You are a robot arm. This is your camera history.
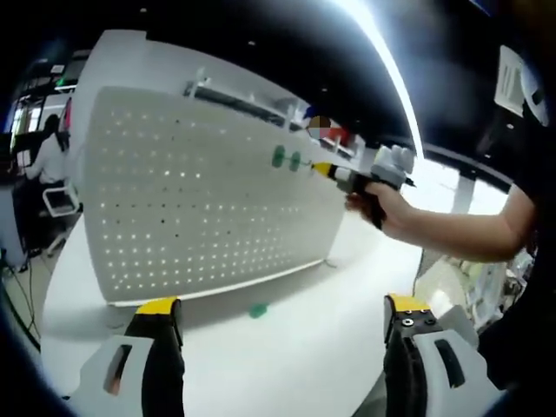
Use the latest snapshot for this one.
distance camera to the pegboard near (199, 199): 11.2 inches
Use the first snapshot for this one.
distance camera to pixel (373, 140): 186.2 inches
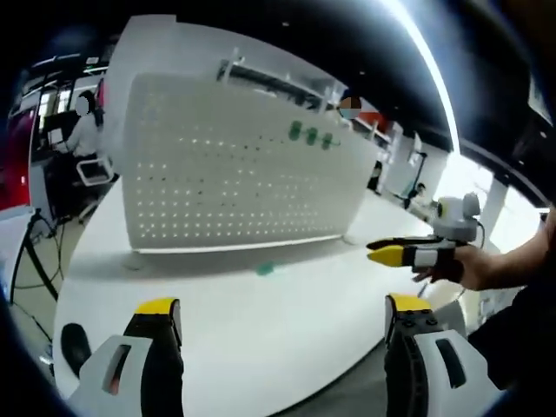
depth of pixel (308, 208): 20.7 inches
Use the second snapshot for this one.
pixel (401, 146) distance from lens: 171.0 inches
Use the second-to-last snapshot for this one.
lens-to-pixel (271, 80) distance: 109.1 inches
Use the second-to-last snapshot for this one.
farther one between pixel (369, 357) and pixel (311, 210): pixel (311, 210)
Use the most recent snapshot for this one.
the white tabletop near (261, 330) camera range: 10.9 inches
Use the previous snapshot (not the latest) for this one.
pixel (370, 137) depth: 180.6 inches
